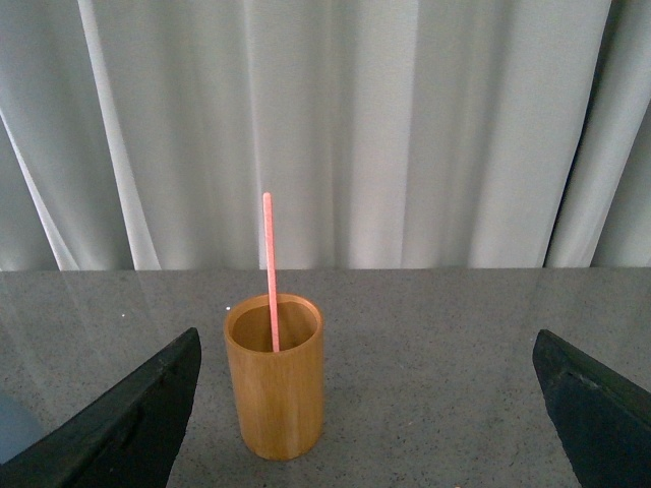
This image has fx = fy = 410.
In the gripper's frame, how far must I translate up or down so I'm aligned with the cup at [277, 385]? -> down by 18.5 centimetres
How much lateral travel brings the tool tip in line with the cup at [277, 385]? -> left by 4.7 centimetres
